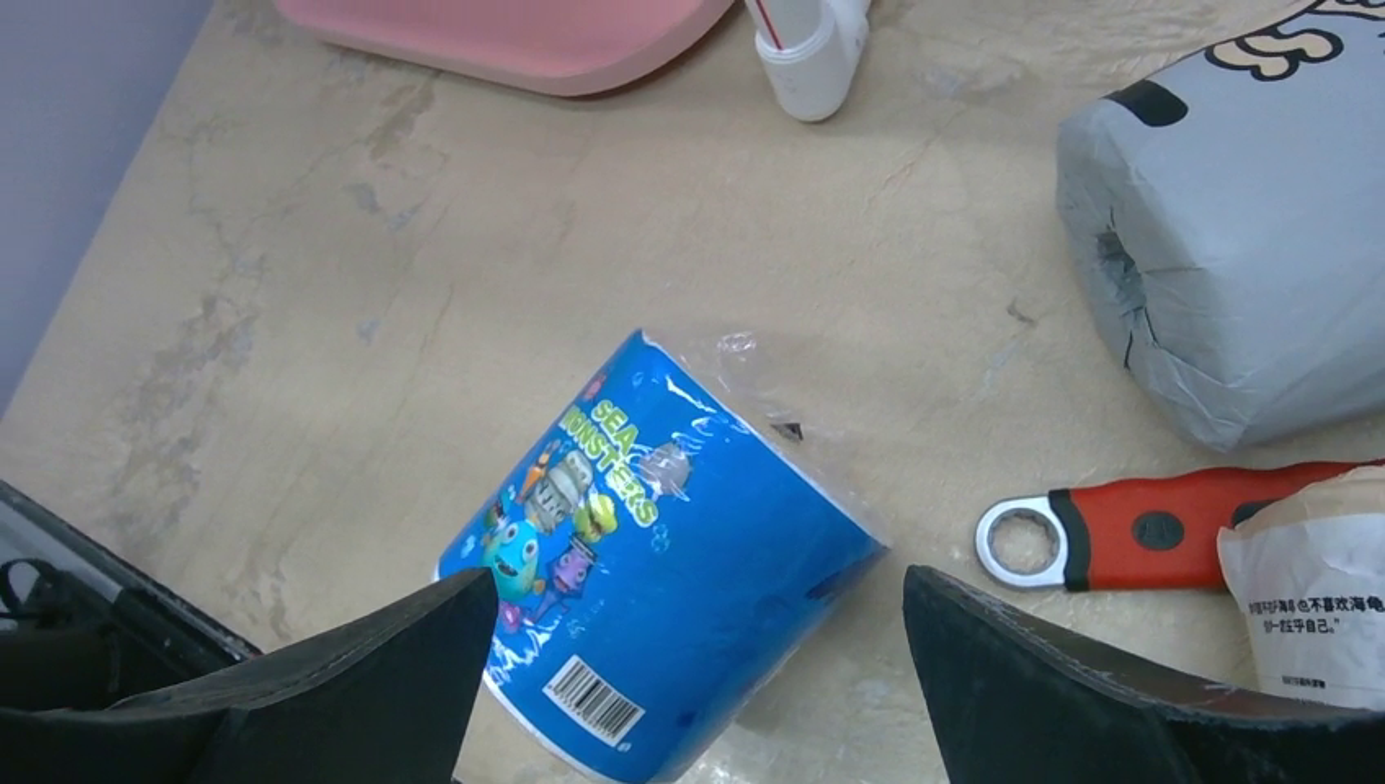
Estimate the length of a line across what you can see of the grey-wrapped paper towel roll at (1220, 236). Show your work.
True size ~ 10.5 cm
Edge pixels: (1220, 43), (1220, 449)
Size in the image = 449 - 43 = 406 px
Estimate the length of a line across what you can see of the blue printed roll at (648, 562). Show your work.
True size ~ 10.0 cm
Edge pixels: (512, 713), (763, 437)
Size in the image = sqrt((763 - 512)**2 + (713 - 437)**2) = 373 px
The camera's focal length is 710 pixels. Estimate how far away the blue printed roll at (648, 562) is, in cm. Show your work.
Distance from the camera = focal length * true size / size in the image = 710 * 10.0 / 373 = 19.0 cm
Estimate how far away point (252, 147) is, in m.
0.505
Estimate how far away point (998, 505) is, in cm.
24.5
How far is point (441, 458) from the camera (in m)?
0.359
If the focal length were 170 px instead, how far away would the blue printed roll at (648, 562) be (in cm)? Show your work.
Distance from the camera = focal length * true size / size in the image = 170 * 10.0 / 373 = 4.6 cm
